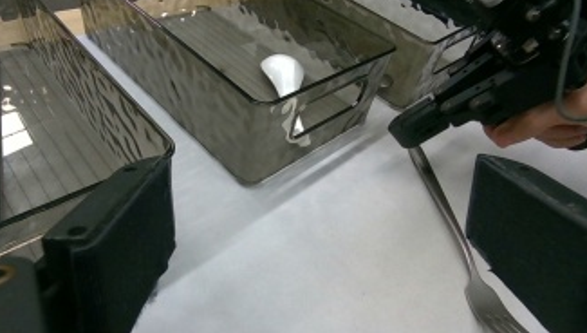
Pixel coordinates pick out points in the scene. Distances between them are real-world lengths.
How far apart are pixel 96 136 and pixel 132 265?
9.40 inches

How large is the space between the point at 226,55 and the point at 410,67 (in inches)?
7.21

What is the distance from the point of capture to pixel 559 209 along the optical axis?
70 millimetres

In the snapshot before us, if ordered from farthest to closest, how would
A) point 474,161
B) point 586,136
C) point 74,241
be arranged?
point 474,161 > point 586,136 > point 74,241

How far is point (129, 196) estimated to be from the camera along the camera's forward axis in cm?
7.8

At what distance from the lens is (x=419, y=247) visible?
0.28 metres

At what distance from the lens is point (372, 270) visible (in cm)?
25.5

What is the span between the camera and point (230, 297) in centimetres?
22.5

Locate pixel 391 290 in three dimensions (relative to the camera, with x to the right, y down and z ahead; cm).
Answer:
(6.1, 7.7, 24.7)

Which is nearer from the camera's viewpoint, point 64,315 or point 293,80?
point 64,315

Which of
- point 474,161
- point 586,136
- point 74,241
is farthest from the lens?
point 474,161

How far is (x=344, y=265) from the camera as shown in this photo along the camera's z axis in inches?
10.00

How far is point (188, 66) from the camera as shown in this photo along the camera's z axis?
10.42 inches

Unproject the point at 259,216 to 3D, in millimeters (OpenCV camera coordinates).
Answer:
(-23, 33, 268)

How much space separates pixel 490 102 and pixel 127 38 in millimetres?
280

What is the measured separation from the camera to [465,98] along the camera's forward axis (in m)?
0.27

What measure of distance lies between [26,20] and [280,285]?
0.30 meters

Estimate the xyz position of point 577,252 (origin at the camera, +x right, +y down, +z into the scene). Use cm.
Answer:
(4.8, 1.5, 6.7)

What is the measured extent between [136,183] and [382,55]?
0.840 ft

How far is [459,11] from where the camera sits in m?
0.45

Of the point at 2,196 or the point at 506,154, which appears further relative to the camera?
the point at 506,154

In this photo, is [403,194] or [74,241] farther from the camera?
[403,194]
